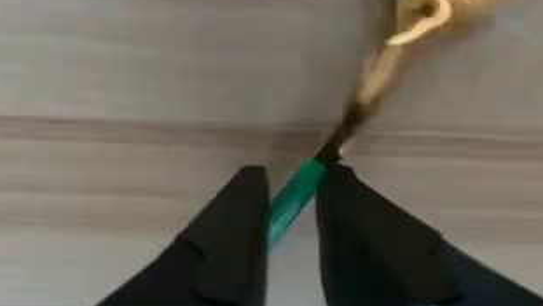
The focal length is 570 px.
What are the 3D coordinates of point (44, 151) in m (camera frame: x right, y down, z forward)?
(-0.044, 0.000, 0.109)

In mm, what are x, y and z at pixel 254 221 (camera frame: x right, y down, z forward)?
(-2, 9, 77)

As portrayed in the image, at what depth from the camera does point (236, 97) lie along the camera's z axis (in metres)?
0.11

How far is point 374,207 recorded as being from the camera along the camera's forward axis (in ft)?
0.28

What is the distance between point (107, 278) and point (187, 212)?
0.02m

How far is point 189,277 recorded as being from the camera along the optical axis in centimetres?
6.3

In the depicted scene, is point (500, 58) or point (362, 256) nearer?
point (362, 256)

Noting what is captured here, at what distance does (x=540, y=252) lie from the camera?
0.12 meters

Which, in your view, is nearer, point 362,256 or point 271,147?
point 362,256

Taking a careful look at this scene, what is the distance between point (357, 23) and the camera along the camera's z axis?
0.10m

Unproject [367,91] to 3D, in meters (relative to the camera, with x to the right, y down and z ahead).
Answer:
(0.018, -0.012, 0.109)

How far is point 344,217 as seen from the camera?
0.09 meters

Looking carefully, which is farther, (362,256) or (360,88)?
(360,88)

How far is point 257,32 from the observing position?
10.3 cm

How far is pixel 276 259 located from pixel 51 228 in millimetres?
47

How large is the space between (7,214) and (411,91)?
84 millimetres

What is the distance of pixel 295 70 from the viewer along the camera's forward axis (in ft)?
0.35

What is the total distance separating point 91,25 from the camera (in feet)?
0.33

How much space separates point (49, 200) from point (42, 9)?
38 millimetres

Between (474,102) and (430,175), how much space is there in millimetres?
17

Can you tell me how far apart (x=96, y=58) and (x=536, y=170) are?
0.09m
